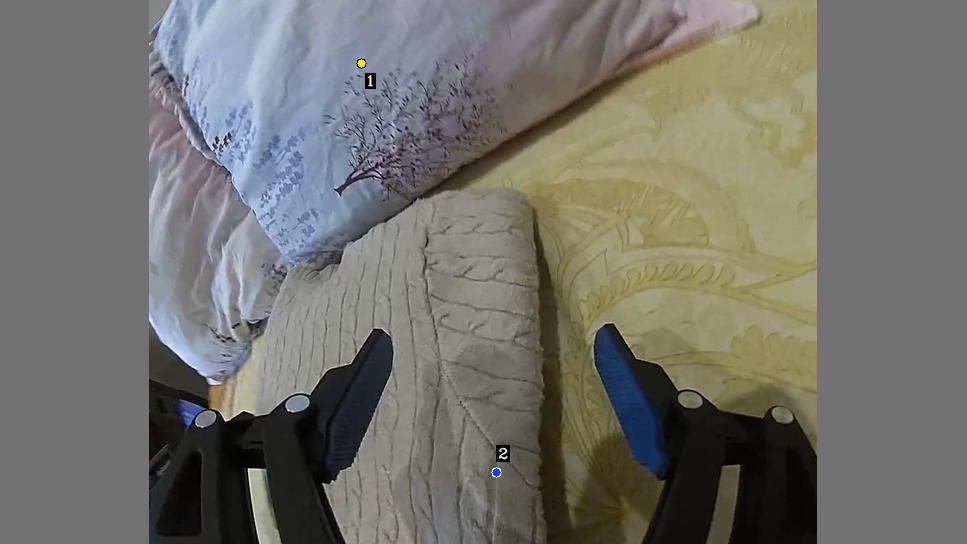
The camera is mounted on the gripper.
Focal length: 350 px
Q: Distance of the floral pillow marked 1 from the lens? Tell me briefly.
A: Roughly 0.176m.
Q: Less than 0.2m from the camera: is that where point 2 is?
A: Yes.
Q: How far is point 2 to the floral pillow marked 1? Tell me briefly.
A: My estimate is 0.226m.
